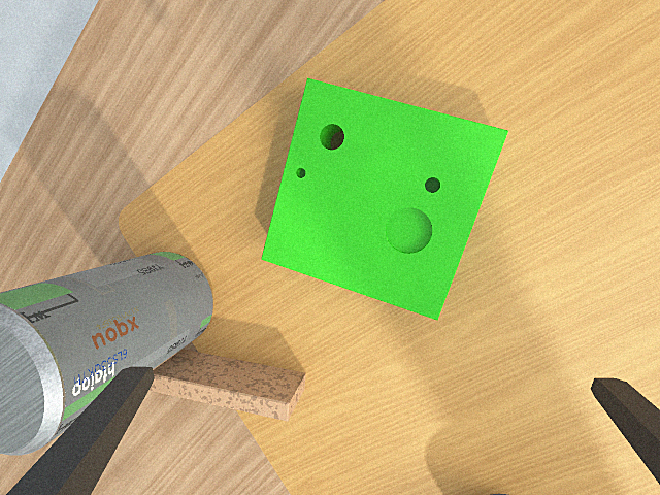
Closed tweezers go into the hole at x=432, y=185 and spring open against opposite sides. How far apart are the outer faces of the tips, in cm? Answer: 0.8 cm.
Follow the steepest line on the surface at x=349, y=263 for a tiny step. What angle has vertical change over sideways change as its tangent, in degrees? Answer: 0 deg.
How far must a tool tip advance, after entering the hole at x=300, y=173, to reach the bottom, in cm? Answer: 0.7 cm.
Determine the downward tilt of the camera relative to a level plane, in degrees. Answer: 75 deg.
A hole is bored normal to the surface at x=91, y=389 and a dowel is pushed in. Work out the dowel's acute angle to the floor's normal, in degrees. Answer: 90 deg.
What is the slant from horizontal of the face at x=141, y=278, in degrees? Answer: 90 deg.
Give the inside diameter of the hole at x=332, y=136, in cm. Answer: 1.3 cm.
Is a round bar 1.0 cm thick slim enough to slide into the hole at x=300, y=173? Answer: No.
